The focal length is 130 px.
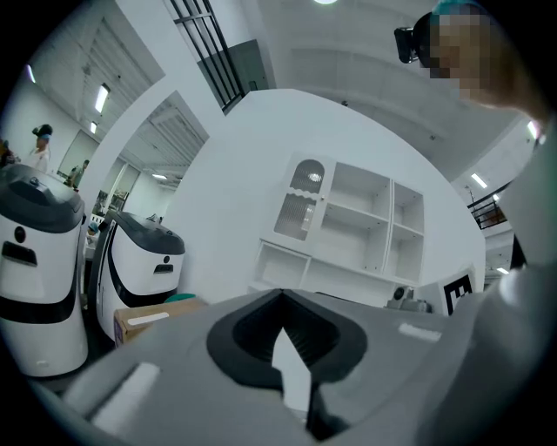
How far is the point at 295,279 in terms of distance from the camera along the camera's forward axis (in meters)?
0.840

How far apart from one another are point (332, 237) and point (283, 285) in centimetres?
46.6

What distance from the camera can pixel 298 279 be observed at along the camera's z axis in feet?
2.742

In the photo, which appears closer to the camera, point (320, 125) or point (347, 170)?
point (347, 170)

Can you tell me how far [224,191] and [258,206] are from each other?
0.375 m

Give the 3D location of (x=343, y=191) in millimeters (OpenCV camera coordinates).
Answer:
(493, -256, 943)

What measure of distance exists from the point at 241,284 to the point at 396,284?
1118 millimetres

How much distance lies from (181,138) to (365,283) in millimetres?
3337

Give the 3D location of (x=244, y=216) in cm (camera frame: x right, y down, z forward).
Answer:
(-28.2, -6.2, 102.8)

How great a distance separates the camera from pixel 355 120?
1176 millimetres

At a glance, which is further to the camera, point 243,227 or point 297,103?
point 297,103

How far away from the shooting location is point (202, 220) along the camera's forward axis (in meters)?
1.089

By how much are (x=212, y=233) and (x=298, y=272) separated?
29.70 inches

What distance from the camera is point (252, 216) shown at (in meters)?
1.016

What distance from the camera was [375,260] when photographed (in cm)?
65.0

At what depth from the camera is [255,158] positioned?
3.889 ft

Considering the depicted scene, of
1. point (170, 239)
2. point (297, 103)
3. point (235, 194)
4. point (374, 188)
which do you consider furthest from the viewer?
point (297, 103)

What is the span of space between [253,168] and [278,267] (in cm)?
89.0

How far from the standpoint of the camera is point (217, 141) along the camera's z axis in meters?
1.387

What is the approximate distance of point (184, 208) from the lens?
117.2 cm

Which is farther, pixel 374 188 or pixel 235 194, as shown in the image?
pixel 235 194

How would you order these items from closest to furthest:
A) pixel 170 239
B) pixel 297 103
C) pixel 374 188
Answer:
pixel 170 239 → pixel 374 188 → pixel 297 103

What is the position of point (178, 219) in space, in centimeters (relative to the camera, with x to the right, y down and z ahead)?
(-102.2, -4.4, 114.8)
